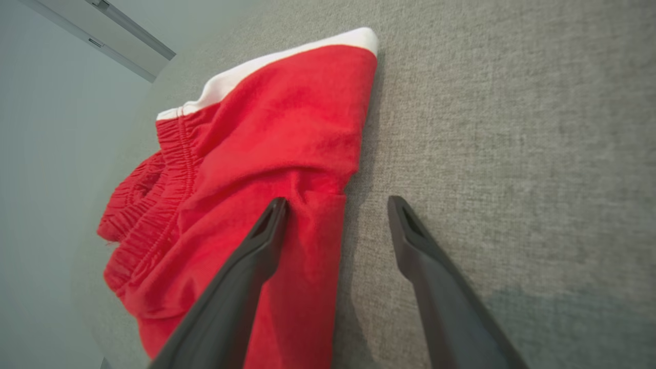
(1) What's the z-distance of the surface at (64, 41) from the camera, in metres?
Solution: Depth: 0.604 metres.
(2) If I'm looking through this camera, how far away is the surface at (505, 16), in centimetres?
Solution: Roughly 10.7 centimetres from the viewpoint.
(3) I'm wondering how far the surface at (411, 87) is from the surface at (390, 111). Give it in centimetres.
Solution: It comes to 1.5 centimetres.
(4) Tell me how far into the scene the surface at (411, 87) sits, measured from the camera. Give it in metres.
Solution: 0.126 metres or so.
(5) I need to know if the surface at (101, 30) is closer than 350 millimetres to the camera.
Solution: no
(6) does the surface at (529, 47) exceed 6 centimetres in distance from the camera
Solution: yes
